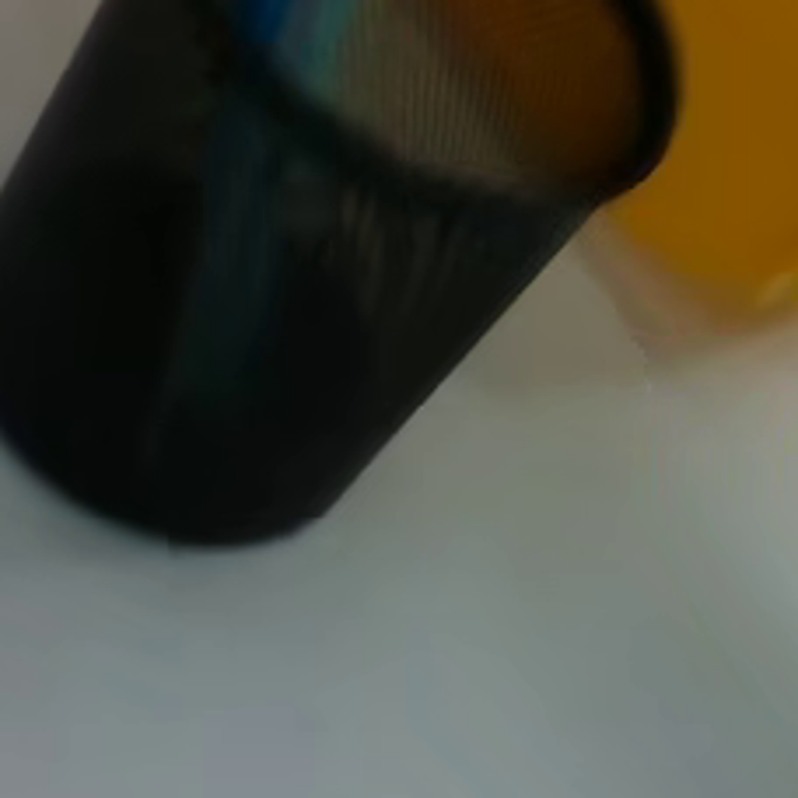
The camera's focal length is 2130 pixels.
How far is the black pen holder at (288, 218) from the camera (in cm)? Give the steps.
Actual size ≈ 7.4 cm
Edges: (75, 58), (526, 284)
Size in the image = √((526 - 75)² + (284 - 58)²) = 504 px
Distance from the camera = focal length × actual size / size in the image = 2130 × 7.4 / 504 = 31.3 cm
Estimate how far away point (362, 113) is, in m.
0.344
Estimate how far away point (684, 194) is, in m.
0.427
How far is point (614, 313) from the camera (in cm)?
43.5
